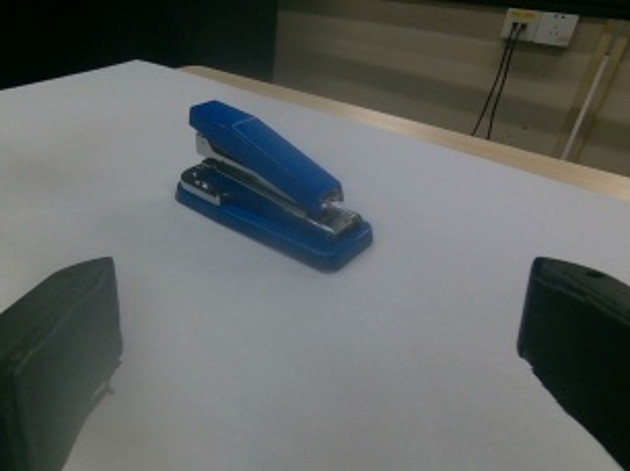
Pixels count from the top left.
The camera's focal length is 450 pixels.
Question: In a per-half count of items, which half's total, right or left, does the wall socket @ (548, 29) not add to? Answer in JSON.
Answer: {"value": "left"}

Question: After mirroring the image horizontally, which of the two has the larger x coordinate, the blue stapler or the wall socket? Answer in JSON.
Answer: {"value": "the blue stapler"}

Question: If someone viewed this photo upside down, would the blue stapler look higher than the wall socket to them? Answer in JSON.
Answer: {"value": "yes"}

